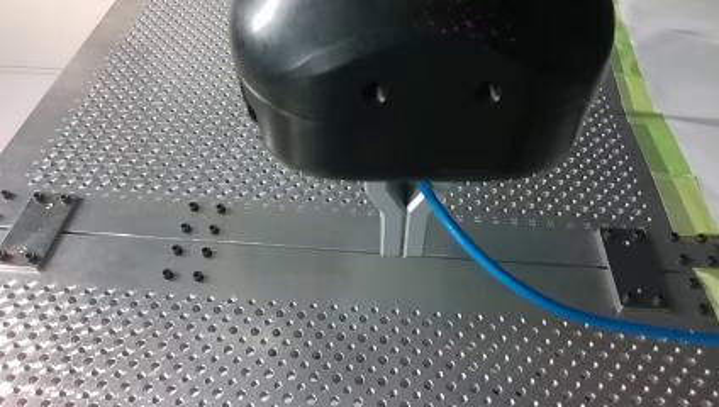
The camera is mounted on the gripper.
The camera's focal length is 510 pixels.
### Estimate the real-world distance between pixel (x=601, y=144) and the perforated table at (x=168, y=338). Measure in inches. Answer in JSON.
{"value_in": 21.8}

### For the perforated table at (x=168, y=338) and pixel (x=148, y=92), whose distance to the camera is larger? Answer in JSON.
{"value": "pixel (x=148, y=92)"}

### Say whether pixel (x=229, y=241) sits closer to the lens than pixel (x=601, y=144) does. Answer in JSON.
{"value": true}

### what's the real distance pixel (x=418, y=317) to pixel (x=229, y=217)
Measure in inches. Answer in JSON.
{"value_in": 9.2}

### In this picture, how far from the camera is pixel (x=250, y=301)? Measure in inches. Answer in JSON.
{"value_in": 19.7}

### Find the distance between pixel (x=699, y=70) and the camera. Measure in inches. Answer in JSON.
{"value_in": 30.9}

### is pixel (x=229, y=217) further away than 30 inches from cam
Answer in JSON.
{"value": false}

